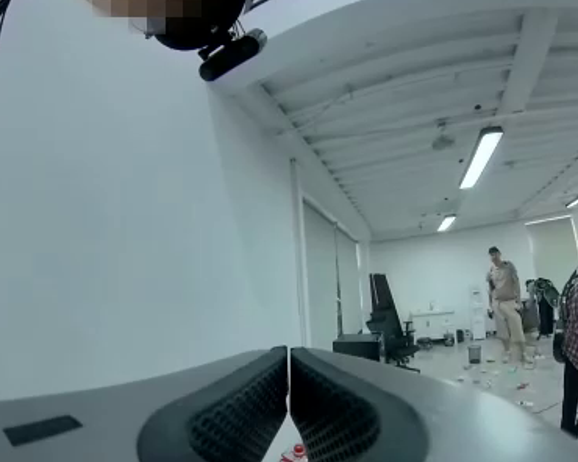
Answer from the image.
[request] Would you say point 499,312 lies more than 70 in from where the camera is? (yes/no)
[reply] Yes.
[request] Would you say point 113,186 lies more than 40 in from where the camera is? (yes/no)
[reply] No.
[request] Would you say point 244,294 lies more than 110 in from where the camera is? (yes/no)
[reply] No.
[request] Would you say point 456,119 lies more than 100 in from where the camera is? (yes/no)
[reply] No.
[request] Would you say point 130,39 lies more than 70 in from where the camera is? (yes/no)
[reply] No.
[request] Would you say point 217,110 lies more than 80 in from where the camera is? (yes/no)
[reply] No.
